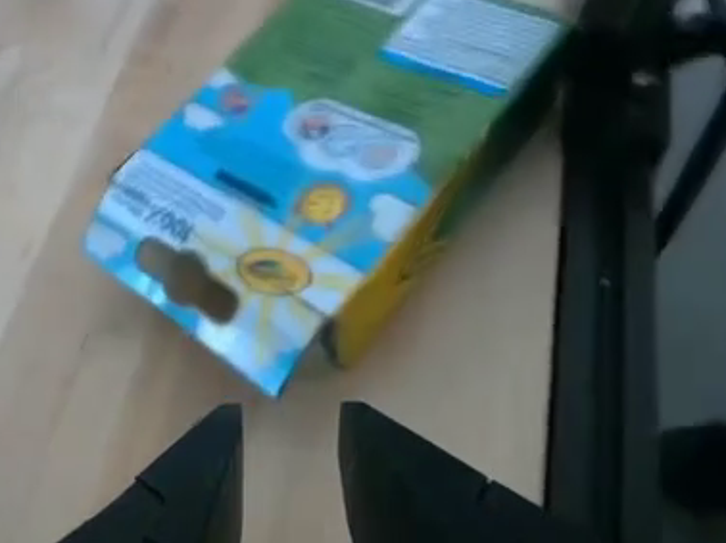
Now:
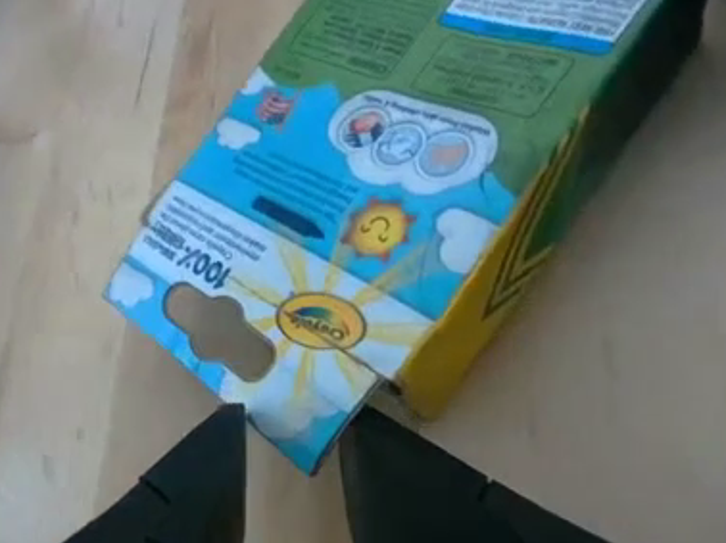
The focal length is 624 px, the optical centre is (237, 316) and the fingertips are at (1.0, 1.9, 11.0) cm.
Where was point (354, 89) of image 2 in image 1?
[306, 95]
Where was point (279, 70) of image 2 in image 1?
[242, 71]
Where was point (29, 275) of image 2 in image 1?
out of view
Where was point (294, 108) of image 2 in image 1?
[254, 103]
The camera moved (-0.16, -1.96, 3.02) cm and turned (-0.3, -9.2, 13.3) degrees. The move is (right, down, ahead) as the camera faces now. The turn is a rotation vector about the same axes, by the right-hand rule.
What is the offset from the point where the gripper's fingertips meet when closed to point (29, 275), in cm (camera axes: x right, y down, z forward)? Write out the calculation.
In image 1: out of view, so can't triangulate
Depth by eye ≈ 19.7 cm
Right of the camera = (x - centre x) × depth / focal length = (29 - 237) × 19.7 / 624 = -6.6 cm
Down from the camera = (y - centre y) × depth / focal length = (275 - 316) × 19.7 / 624 = -1.3 cm
From the fingertips = (right, down, depth) - fingertips = (-6.6, -1.3, 19.7) - (1.0, 1.9, 11.0) = (-7.6, -3.2, 8.7) cm
Between the fingers? no
